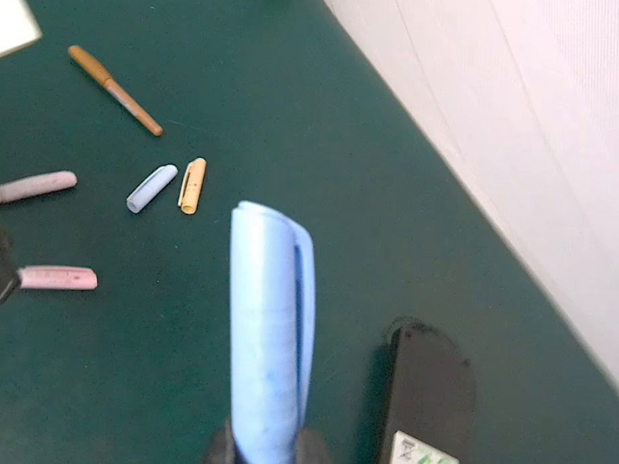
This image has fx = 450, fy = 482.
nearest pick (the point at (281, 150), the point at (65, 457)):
point at (65, 457)
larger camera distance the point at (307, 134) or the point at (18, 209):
point at (307, 134)
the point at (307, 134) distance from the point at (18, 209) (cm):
30.5
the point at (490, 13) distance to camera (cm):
50.5
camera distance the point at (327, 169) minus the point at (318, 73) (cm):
-8.4
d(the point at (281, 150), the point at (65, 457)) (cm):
32.9
